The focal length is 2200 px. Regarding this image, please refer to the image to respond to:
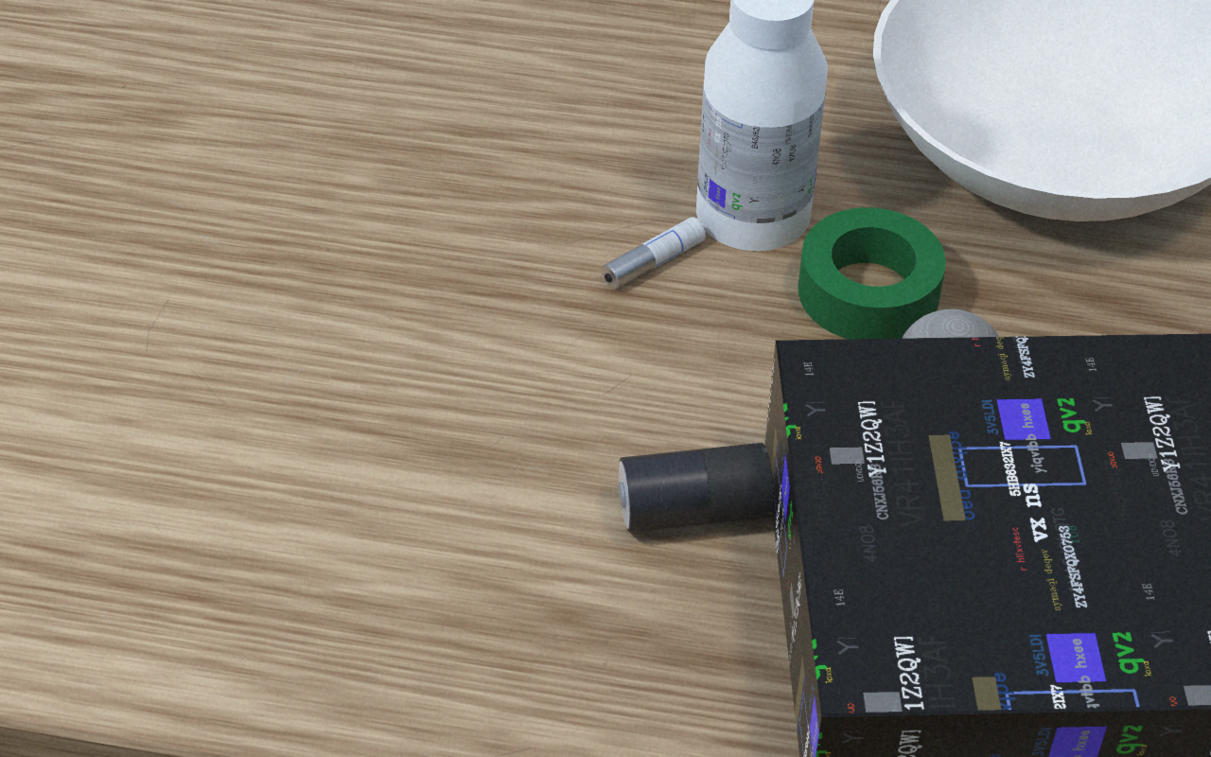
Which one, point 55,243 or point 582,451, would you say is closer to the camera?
point 582,451

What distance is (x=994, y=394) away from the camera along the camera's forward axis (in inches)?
28.89

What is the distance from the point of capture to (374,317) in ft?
2.727

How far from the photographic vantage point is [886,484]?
0.706 metres

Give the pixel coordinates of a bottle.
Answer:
(761,125)

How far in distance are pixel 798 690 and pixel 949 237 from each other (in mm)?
237

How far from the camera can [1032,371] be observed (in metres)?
0.741

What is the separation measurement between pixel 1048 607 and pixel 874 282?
0.206 meters

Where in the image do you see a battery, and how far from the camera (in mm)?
(653, 253), 844 mm

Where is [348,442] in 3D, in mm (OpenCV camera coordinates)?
(-92, 23, 789)

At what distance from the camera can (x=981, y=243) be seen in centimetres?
86.4

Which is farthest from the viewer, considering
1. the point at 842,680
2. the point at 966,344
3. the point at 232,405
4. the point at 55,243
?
the point at 55,243

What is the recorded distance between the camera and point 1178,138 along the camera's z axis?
89.4cm

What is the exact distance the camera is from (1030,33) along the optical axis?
928 millimetres

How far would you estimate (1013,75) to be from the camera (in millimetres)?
926

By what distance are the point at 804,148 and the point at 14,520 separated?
317 millimetres

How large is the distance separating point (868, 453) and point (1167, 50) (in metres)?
0.294

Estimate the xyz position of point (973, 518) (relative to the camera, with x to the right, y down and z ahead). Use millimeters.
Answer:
(116, 44, 698)

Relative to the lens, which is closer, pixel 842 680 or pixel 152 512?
pixel 842 680
